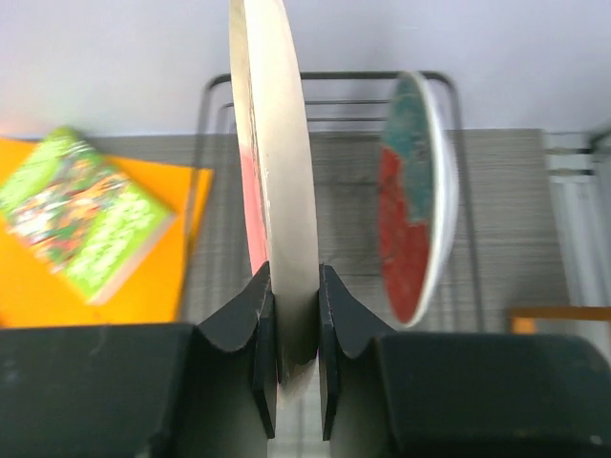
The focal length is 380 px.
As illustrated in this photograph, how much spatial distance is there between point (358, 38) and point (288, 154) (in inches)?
10.98

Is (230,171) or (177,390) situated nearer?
(177,390)

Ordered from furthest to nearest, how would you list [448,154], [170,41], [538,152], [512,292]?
1. [538,152]
2. [512,292]
3. [170,41]
4. [448,154]

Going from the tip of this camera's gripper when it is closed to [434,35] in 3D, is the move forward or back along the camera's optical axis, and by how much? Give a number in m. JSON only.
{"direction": "forward", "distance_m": 0.175}

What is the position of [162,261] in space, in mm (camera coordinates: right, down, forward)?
(-169, 39, 436)

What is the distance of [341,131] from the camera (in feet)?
1.52

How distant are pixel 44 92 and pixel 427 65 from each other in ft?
1.32

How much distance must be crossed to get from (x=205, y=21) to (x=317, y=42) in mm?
96

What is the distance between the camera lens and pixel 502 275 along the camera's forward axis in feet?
1.41

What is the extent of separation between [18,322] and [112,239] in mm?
142

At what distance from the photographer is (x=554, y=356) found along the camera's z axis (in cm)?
3.3

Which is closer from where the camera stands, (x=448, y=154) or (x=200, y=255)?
(x=448, y=154)

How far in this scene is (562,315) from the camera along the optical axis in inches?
12.43

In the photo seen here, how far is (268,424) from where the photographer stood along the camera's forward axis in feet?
0.28

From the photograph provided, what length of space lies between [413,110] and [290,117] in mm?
232

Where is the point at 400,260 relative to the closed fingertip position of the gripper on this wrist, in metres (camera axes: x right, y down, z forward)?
(0.093, 0.013, 0.210)

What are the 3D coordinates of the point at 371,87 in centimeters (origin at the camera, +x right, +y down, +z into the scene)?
(6.8, -14.8, 39.0)

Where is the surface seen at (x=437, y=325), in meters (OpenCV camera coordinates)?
(0.147, 0.109, 0.418)

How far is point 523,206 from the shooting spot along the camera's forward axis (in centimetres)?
45.1

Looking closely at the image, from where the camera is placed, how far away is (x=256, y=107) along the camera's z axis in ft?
0.31

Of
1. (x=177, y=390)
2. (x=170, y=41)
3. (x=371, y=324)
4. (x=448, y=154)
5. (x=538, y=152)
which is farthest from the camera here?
(x=538, y=152)

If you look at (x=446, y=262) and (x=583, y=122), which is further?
(x=583, y=122)

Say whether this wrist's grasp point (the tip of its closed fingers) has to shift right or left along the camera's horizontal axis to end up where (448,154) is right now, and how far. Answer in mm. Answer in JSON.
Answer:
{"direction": "right", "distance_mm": 94}

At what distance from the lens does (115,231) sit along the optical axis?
1.398ft

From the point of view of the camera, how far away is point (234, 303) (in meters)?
0.10

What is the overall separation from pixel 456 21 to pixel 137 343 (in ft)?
1.18

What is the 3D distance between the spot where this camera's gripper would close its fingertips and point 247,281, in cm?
30.0
